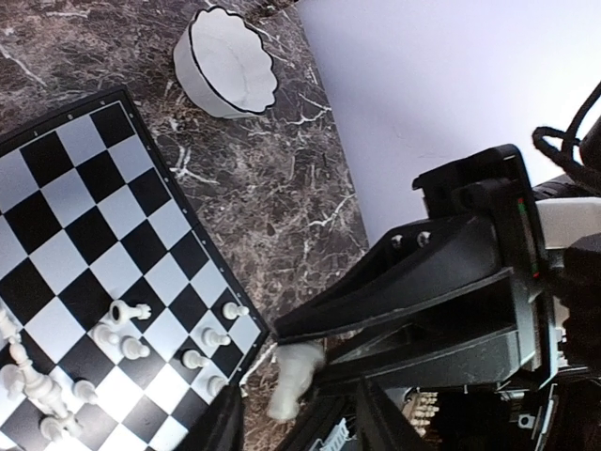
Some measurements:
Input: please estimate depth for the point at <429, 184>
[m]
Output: about 0.135 meters
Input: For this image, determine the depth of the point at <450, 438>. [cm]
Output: about 74.9 centimeters
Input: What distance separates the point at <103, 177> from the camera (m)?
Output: about 0.209 meters
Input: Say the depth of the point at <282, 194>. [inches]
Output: about 16.6 inches
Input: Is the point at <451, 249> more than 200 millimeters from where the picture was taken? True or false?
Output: false
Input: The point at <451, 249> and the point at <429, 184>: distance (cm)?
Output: about 5.1 centimeters
